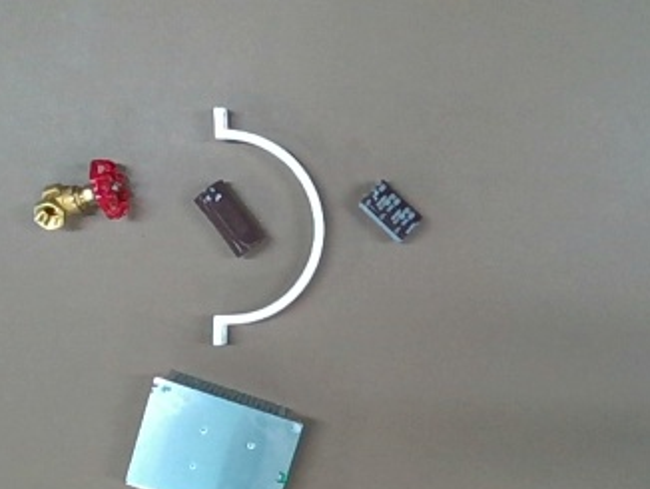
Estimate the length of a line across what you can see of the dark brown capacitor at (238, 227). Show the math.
Real size ~ 6.4 cm
Edge pixels: (208, 188), (255, 250)
Size in the image = sqrt((255 - 208)**2 + (250 - 188)**2) = 78 px
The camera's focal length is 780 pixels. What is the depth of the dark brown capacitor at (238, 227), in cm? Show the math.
Distance = focal length * real size / size in the image = 780 * 6.4 / 78 = 64.0 cm
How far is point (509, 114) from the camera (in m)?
0.64
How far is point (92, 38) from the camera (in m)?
0.65
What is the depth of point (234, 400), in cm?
65.7
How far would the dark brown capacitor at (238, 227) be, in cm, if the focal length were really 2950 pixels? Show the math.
Distance = focal length * real size / size in the image = 2950 * 6.4 / 78 = 242.1 cm
